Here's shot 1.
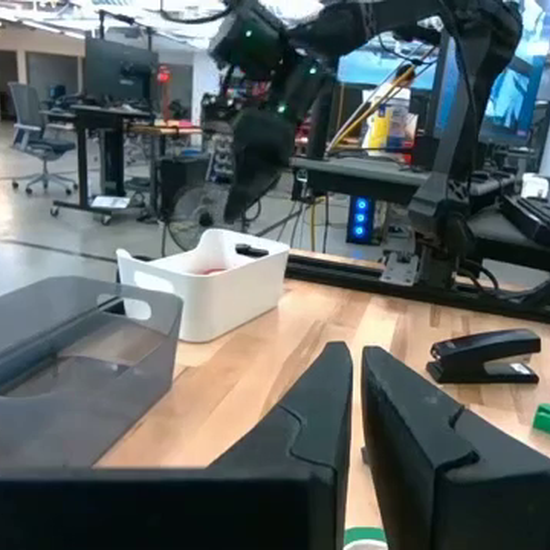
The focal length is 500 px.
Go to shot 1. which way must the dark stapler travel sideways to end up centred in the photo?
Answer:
Left
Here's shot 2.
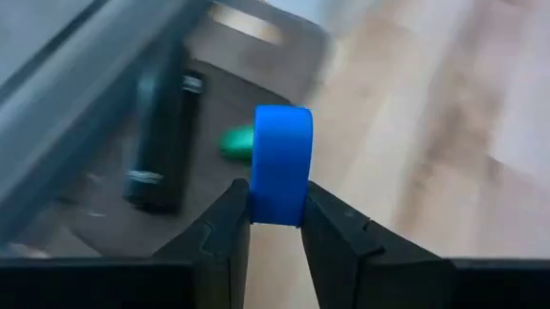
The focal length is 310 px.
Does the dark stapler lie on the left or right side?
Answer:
Left
